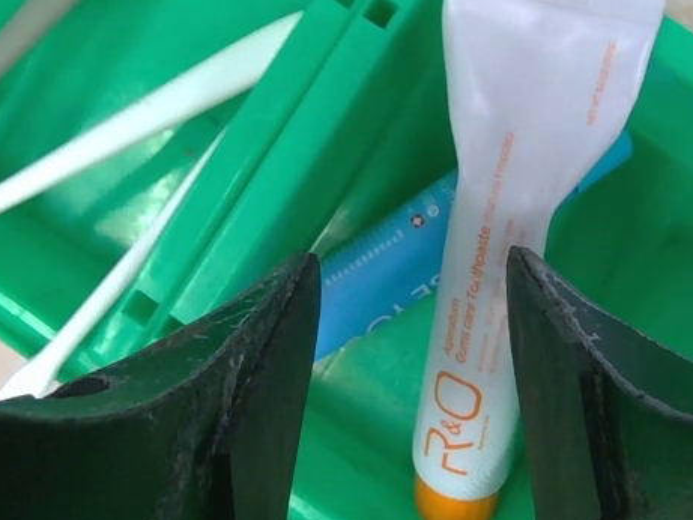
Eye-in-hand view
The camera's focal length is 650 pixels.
If you crop this photo a little at a time from the top edge, which of the blue tube near (384, 266) or the white toothpaste tube near (547, 33) gets cut off first?
the white toothpaste tube
If every pixel's x is replaced by image width minus x, does the white toothpaste tube near (547, 33) then sit to the right or left of the blue tube near (384, 266)?
left
If the white toothpaste tube near (547, 33) rolls and bumps the blue tube near (384, 266), does the blue tube near (384, 266) get pushed right or left as the camera sees it?
left
